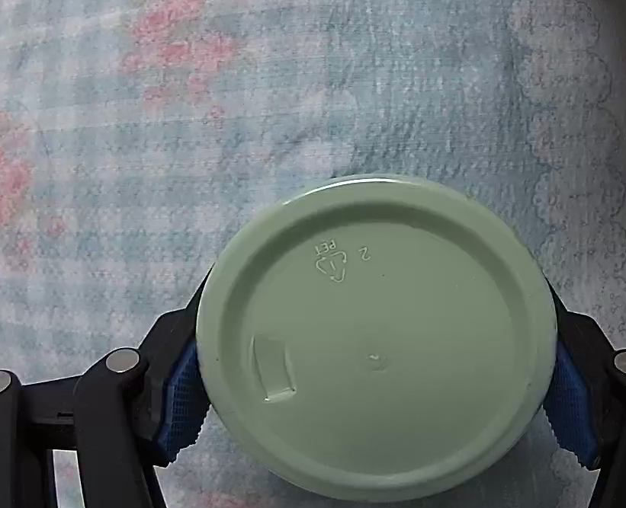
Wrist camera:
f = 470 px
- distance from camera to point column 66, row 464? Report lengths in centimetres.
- ~15.9 cm
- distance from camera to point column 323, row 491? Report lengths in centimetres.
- ~9.0 cm
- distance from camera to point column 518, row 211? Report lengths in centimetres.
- ~14.2 cm
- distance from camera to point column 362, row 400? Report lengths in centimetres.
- ~8.6 cm
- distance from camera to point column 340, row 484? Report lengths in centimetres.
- ~8.8 cm
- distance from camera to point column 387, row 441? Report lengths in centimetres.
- ~8.7 cm
